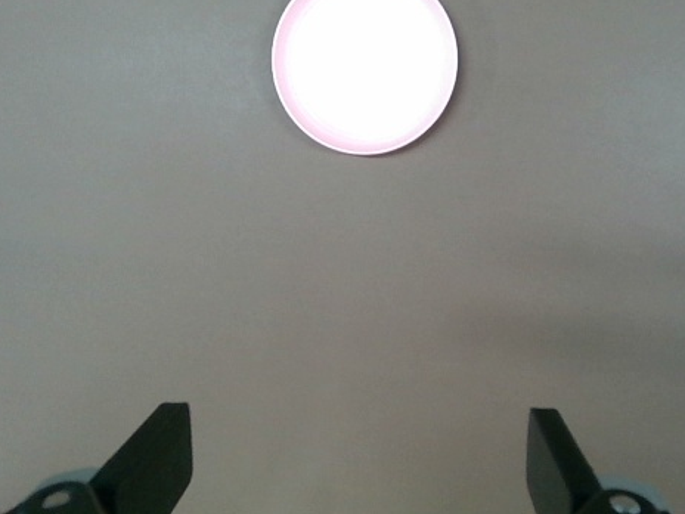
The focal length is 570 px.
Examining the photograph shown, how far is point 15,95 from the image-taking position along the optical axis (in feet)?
2.241

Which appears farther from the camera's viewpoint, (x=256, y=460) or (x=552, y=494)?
(x=256, y=460)

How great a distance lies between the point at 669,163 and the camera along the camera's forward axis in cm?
59.9

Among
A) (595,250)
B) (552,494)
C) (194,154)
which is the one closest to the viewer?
(552,494)

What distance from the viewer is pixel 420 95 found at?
24.11 inches

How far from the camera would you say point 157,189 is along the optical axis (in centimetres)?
68.2

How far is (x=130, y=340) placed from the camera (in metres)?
0.722

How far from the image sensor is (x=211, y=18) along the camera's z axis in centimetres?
63.7

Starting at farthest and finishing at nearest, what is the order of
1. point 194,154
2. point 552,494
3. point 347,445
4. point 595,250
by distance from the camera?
point 347,445 > point 194,154 > point 595,250 > point 552,494

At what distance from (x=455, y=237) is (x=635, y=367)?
10.32 inches

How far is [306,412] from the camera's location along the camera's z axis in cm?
71.0

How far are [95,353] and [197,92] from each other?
0.341m

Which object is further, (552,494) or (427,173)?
(427,173)

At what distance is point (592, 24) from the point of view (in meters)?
0.583

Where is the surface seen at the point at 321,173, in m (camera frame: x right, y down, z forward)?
(-0.023, -0.095, 0.652)

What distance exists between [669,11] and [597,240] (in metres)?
0.260

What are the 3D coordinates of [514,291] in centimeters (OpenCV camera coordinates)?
(19.9, 4.0, 64.8)

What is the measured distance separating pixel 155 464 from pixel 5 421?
748mm

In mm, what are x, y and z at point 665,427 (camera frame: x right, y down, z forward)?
(383, 203, 654)

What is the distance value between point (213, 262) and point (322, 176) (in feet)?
0.541

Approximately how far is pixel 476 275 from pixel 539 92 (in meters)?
0.217

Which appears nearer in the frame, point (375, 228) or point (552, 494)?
point (552, 494)

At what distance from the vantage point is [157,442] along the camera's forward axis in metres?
0.137
